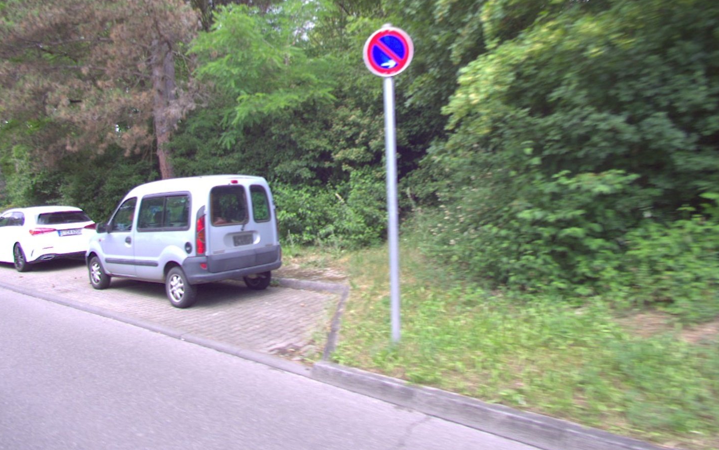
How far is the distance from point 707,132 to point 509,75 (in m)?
1.67

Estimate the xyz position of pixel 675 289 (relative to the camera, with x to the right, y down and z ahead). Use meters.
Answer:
(2.55, 0.50, 4.33)

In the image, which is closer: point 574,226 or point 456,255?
point 574,226

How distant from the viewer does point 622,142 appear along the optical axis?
4.61 m

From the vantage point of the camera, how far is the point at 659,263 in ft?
14.6

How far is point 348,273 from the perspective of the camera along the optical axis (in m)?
8.51

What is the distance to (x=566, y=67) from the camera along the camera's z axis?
5126 millimetres

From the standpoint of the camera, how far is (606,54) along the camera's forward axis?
425 centimetres

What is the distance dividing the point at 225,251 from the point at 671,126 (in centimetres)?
518

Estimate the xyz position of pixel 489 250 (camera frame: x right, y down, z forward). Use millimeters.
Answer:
(1521, 281, 6080)

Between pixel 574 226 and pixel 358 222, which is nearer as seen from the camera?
pixel 574 226

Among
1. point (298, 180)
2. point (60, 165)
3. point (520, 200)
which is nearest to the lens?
point (520, 200)

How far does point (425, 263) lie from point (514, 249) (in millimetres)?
2474

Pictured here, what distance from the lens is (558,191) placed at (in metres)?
4.92

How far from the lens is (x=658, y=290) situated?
176 inches

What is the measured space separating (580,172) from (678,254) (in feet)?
3.55

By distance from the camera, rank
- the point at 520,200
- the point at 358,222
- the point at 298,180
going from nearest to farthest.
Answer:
1. the point at 520,200
2. the point at 358,222
3. the point at 298,180

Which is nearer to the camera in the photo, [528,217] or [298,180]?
[528,217]

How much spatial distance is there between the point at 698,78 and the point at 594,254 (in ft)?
5.61

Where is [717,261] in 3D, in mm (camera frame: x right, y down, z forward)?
(2854, 278, 4283)

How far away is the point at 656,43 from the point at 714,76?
0.60 meters

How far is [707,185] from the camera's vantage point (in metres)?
4.54

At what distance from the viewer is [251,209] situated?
712 cm
